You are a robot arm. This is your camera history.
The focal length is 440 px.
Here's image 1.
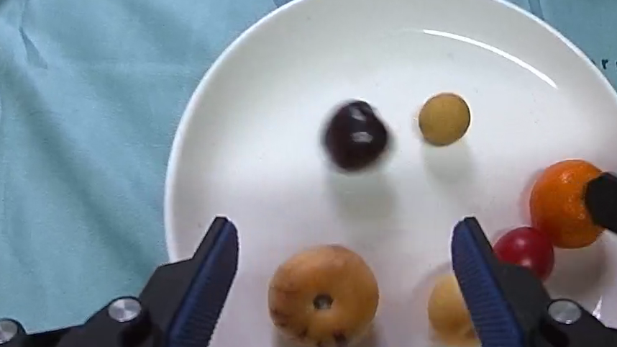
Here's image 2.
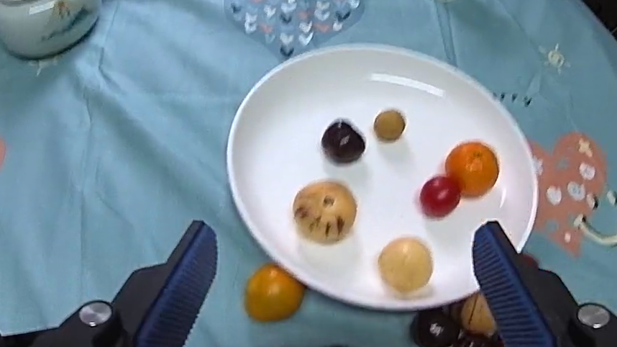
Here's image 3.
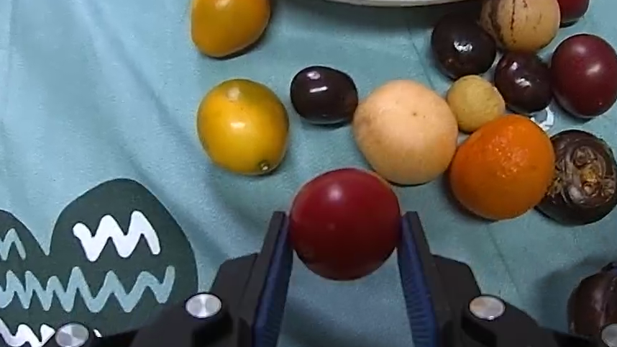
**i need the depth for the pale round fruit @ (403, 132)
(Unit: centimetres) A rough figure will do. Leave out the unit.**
17

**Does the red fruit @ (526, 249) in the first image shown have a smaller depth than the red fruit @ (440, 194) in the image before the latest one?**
Yes

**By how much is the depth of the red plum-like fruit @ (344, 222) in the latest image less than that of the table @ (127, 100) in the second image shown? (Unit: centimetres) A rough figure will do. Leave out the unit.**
27

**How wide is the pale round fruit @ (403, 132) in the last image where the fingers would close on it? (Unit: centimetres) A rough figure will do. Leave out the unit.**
4

